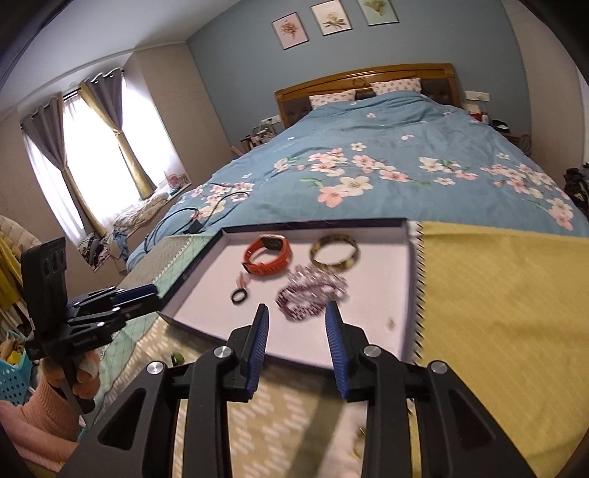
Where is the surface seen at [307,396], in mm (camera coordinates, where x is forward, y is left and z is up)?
(161, -10, -118)

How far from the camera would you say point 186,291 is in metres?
0.31

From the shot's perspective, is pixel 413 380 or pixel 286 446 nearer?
pixel 413 380

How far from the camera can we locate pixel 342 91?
1.67 m

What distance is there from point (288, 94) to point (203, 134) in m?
1.16

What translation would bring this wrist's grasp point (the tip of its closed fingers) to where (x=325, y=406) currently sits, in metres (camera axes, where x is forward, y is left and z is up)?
(0.020, -0.023, -0.085)

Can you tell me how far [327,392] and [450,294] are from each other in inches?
5.82

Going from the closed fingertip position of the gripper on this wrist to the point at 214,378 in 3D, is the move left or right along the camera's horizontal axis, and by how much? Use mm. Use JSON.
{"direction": "left", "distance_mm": 27}

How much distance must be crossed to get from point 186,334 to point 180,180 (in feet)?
8.46

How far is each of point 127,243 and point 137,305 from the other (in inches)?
83.53

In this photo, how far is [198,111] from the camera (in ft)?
7.25

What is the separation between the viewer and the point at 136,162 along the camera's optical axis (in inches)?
75.82

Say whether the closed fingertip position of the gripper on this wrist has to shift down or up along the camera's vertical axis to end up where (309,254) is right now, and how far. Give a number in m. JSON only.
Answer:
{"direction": "up", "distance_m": 0.036}

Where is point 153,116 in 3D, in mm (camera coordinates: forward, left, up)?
(1797, 1589, 1545)

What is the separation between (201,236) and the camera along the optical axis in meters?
0.45

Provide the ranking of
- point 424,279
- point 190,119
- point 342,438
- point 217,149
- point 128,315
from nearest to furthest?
point 342,438 < point 128,315 < point 424,279 < point 190,119 < point 217,149

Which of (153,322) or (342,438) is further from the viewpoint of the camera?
(153,322)

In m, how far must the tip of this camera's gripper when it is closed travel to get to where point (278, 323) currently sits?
0.11

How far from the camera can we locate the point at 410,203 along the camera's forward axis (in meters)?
0.43

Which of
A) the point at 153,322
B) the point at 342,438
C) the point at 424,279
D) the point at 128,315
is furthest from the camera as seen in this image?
the point at 153,322

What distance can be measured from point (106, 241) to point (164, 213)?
2.324ft

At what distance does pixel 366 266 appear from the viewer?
251 mm

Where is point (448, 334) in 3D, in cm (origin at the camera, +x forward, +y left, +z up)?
(15.6, -13.3, -7.0)

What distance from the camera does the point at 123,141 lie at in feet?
5.68

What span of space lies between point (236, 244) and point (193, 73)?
3054mm

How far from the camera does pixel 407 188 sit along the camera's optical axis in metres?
0.49

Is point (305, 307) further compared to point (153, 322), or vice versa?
point (153, 322)
